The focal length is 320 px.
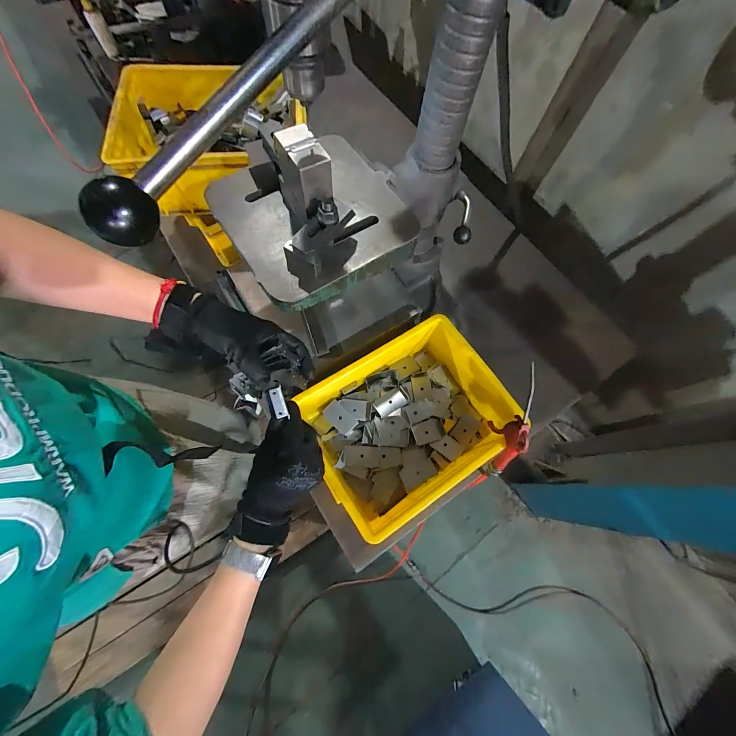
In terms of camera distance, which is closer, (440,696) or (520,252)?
(520,252)

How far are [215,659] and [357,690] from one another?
42.69 inches

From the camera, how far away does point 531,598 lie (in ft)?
3.931

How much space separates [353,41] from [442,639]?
2.323 m

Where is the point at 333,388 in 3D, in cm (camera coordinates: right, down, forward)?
(-6.2, 3.6, 57.7)

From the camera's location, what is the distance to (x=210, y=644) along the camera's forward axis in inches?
11.67

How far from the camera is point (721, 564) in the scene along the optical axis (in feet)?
3.756

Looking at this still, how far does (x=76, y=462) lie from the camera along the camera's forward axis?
26.6cm

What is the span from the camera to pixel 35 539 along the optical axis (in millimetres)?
207

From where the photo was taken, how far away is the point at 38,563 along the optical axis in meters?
0.206

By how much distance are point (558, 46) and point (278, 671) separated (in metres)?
2.021

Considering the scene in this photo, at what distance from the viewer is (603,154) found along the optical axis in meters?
0.893

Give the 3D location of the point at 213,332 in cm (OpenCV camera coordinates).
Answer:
(-17.2, -4.0, 35.3)

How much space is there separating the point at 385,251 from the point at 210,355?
1.095m

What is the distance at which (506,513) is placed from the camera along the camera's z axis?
1252 millimetres

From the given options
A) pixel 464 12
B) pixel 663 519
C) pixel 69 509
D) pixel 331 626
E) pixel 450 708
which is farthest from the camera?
pixel 331 626

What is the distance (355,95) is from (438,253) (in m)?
0.643

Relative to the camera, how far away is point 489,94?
0.920 m

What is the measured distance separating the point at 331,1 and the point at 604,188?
1.104 metres

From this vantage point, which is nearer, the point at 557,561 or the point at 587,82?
the point at 587,82

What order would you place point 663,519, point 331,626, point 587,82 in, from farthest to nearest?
point 331,626 → point 587,82 → point 663,519

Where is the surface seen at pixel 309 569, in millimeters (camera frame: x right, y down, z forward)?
(-215, 742, 1172)

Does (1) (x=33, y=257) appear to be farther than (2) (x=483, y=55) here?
No
